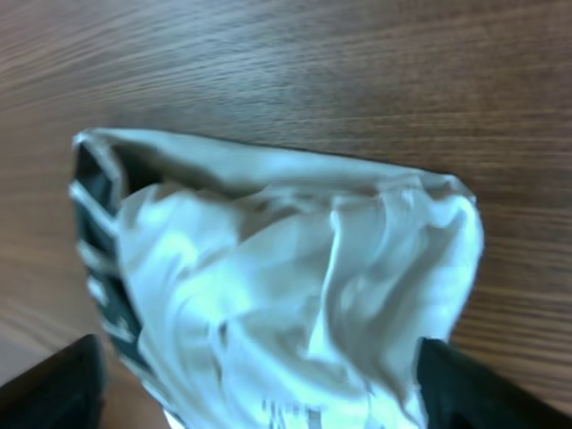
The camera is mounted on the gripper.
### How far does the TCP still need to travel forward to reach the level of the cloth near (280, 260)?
36 millimetres

